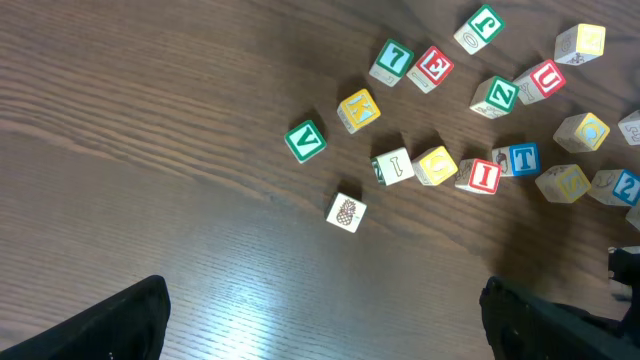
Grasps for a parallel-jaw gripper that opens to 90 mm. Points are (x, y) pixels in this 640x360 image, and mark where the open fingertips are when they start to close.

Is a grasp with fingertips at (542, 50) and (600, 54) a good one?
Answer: Yes

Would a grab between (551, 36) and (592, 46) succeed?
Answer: Yes

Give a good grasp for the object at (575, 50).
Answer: [[559, 12], [585, 84]]

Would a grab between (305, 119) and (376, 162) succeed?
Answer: No

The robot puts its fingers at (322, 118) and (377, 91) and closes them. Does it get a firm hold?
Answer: Yes

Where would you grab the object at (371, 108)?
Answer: [[334, 127], [377, 101]]

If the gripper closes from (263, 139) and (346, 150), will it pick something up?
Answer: Yes

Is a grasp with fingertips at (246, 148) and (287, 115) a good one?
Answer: No

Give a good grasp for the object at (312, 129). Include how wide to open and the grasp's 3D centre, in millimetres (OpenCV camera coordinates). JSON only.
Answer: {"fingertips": [[282, 157], [326, 130]], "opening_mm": 53, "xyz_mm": [-18, -37, 331]}

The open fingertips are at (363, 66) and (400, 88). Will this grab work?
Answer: Yes

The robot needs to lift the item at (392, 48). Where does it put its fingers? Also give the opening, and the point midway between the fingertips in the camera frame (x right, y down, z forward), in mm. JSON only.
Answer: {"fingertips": [[380, 97], [397, 37]], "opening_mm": 67, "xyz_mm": [70, -118, 338]}

